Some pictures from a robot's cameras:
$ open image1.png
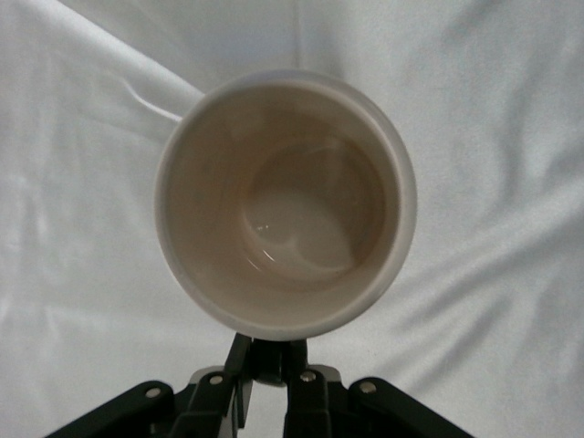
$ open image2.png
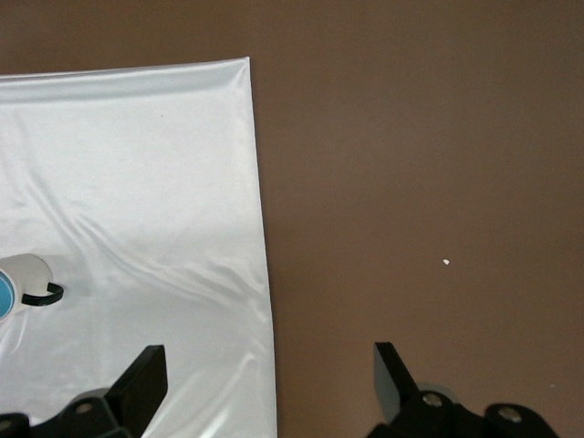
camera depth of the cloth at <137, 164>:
57.8 centimeters.
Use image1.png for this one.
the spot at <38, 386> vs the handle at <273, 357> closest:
The handle at <273, 357>.
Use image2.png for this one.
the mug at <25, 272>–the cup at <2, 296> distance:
5.2 centimeters.
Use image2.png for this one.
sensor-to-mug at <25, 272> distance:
53.6 centimeters.
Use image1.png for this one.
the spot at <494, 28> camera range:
20.7 centimeters.
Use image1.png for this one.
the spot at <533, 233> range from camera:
21.3 centimeters.
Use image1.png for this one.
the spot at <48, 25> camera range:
23.8 centimeters.
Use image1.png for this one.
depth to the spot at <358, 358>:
23.1 centimeters.
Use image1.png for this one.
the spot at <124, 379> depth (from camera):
25.1 centimeters.
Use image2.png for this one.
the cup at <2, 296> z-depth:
49.2 centimeters.
